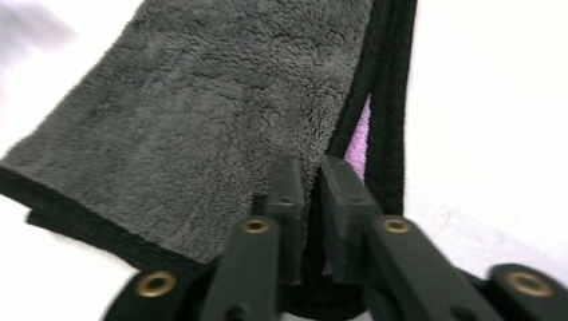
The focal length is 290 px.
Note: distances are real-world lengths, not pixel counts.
The distance separating the spot at (26, 99) and the spot at (174, 35) is roughly 5 in.
The estimated depth of the spot at (26, 99) from the camera is 7 in.
Between the spot at (393, 241) and the spot at (552, 159), the object deeper in the scene is the spot at (552, 159).
Looking through the camera, the spot at (67, 104) is about 6 in away.
In this image, the depth of the spot at (473, 199) is roughly 4 in.
The straight-line distance between the spot at (67, 104) and the spot at (552, 159) is 9 in.
